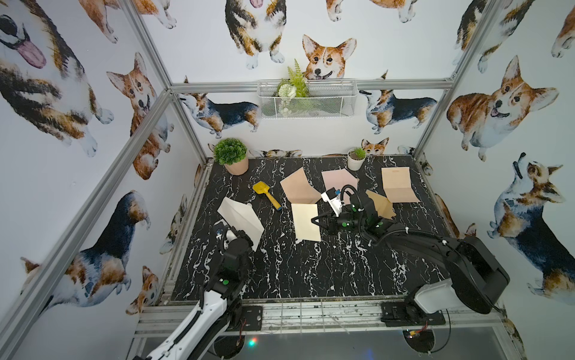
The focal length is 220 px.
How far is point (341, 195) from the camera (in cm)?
73.4
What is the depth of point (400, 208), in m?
1.03
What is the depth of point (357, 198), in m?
0.65
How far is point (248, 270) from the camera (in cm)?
67.5
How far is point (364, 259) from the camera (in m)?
0.88
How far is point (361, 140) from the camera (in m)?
1.22
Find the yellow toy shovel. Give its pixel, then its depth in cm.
(261, 187), 108.9 cm
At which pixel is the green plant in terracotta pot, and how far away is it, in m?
(231, 153), 1.036 m
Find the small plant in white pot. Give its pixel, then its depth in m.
(356, 156), 1.131 m
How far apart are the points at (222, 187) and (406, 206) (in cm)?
89.1
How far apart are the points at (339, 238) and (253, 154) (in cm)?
66.5
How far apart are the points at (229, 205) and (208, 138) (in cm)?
44.2
